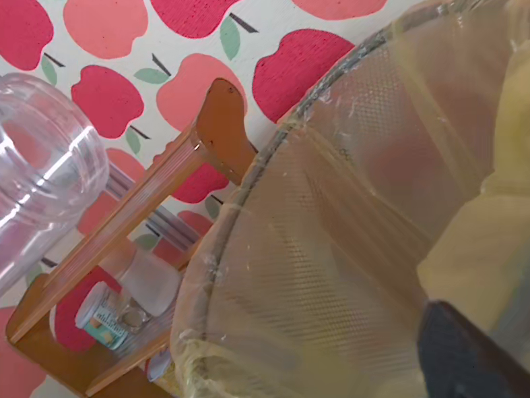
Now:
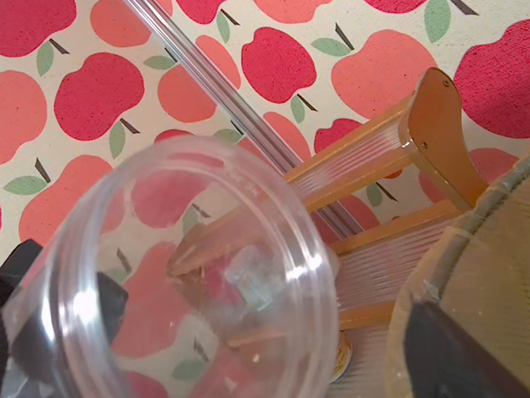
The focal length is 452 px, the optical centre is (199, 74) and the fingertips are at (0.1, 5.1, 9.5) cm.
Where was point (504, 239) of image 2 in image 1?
[263, 203]
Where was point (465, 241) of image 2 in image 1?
[236, 212]
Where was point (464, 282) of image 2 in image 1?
[235, 246]
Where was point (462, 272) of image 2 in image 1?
[234, 238]
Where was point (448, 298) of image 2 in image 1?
[224, 262]
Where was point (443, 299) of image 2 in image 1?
[220, 264]
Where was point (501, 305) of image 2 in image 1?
[266, 259]
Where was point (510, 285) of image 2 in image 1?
[272, 240]
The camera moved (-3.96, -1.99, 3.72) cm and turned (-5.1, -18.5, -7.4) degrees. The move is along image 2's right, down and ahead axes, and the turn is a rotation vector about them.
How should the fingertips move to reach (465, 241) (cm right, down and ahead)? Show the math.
Match in image 1: (236, 212)
Lens distortion: small
With the camera's turn undone = (236, 212) rotated by (5.1, 18.5, 7.4) degrees = (372, 191)
Parallax in x = 372 - 465 = -93 px
Pixels from centre = 372 - 199 = 173 px
Depth = (focal length * move right - pixels from centre * move ahead) / parallax = (452 * (-3.96) - 173 * 3.72) / (-93) = (-1789.92 - 643.56) / (-93) = -2433.48 / (-93) = 26.2 cm
Right of the camera ~ 15.5 cm
Down from the camera ~ 9.0 cm
From the fingertips = (right, down, depth) - fingertips = (15.5, 9.0, 26.2) - (0.1, 5.1, 9.5) = (15.4, 3.9, 16.7) cm
Between the fingers? no
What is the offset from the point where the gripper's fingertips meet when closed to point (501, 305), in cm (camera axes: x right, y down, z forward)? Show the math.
Match in image 1: (266, 259)
Lens distortion: small
With the camera's turn undone = (266, 259) rotated by (5.1, 18.5, 7.4) degrees = (398, 246)
Parallax in x = 398 - 501 = -103 px
Pixels from centre = 398 - 199 = 199 px
Depth = (focal length * move right - pixels from centre * move ahead) / parallax = (452 * (-3.96) - 199 * 3.72) / (-103) = (-1789.92 - 740.28) / (-103) = -2530.2 / (-103) = 24.6 cm
Right of the camera ~ 16.4 cm
Down from the camera ~ 11.8 cm
From the fingertips = (right, down, depth) - fingertips = (16.4, 11.8, 24.6) - (0.1, 5.1, 9.5) = (16.3, 6.7, 15.1) cm
Between the fingers? no
